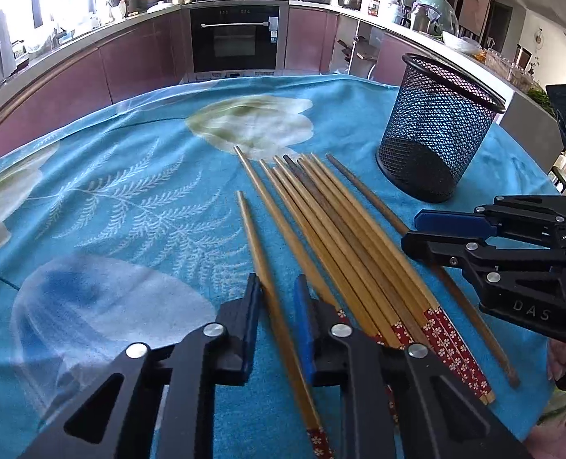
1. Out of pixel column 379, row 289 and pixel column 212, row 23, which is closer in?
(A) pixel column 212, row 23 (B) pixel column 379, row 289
(B)
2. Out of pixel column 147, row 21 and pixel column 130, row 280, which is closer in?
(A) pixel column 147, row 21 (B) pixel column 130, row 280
(B)
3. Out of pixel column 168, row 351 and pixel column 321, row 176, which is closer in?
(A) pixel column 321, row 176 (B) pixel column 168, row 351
(B)
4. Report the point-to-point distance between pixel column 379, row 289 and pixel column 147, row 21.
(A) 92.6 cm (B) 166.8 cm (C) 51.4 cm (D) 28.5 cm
(B)
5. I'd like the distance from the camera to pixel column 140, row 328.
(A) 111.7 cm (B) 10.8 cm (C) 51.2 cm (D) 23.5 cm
(B)
